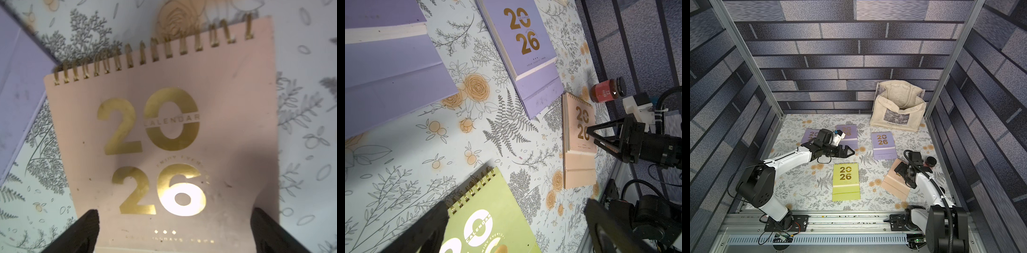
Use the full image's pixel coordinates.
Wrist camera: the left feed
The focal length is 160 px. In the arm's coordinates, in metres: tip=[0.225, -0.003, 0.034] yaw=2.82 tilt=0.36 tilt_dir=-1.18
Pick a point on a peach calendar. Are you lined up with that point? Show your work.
Peach calendar: pixel (164, 144)
Where the gripper would land: (177, 205)
Offset right in the picture ≈ -0.008 m
Offset up in the picture ≈ 0.040 m
Picture right, in the arm's axes = (cos(yaw), sin(yaw)) = (cos(2.82), sin(2.82)) = (-0.949, 0.316)
Picture up, in the arm's axes = (-sin(yaw), cos(yaw)) = (-0.316, -0.949)
Move = offset right × picture right + offset up × picture up = -0.008 × (-0.949, 0.316) + 0.040 × (-0.316, -0.949) = (-0.005, -0.040) m
Target = tip + move = (0.225, -0.003) + (-0.005, -0.040) = (0.220, -0.043) m
Length of the move = √((-0.005)² + (-0.040)²) = 0.040 m
Lined up (within 0.02 m)? 0.040 ≥ 0.02, so no
